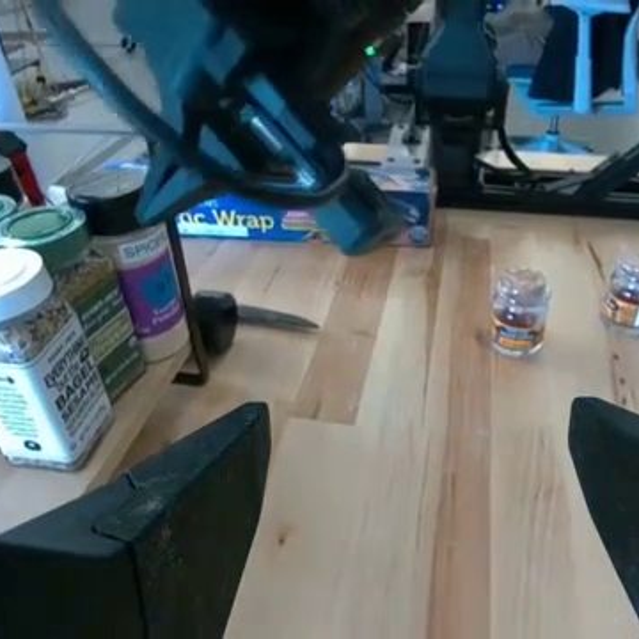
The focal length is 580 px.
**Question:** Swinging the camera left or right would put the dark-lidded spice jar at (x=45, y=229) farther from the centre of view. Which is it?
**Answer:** Right.

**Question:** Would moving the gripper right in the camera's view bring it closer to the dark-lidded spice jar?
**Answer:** No.

